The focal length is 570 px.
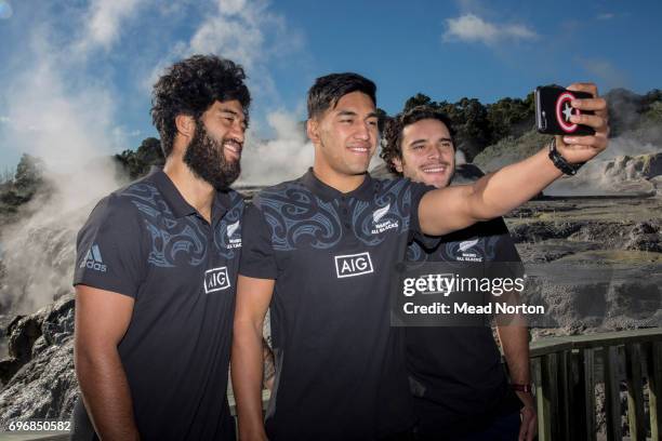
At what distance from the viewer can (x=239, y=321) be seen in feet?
6.66

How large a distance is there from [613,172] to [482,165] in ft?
37.1

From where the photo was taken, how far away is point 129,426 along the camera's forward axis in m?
1.76

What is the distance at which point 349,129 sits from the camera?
2.19 meters

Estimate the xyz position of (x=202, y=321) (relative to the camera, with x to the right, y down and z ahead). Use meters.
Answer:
(-0.42, 0.33, 1.90)

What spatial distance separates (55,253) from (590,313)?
18.1 m

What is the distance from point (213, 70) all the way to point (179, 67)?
0.15 metres

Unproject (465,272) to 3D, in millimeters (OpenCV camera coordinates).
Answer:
(552, 215, 2350)

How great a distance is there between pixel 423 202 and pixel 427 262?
37 centimetres

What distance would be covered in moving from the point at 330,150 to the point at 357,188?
188 millimetres

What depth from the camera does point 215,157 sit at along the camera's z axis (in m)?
2.11

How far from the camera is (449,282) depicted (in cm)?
229

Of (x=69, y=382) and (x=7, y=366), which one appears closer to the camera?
(x=69, y=382)

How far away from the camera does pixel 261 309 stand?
2.01 meters

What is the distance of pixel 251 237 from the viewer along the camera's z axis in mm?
2010

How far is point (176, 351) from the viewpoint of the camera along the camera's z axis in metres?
1.85

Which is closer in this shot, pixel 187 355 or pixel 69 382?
pixel 187 355

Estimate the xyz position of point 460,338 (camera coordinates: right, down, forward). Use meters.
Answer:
(0.50, 0.46, 2.20)

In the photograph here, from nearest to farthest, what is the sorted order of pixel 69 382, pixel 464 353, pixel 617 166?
pixel 464 353 → pixel 69 382 → pixel 617 166

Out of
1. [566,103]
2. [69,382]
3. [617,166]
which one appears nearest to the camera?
[566,103]

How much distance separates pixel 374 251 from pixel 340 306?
22cm

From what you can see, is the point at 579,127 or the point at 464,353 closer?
the point at 579,127

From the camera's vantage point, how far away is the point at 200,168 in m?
2.10
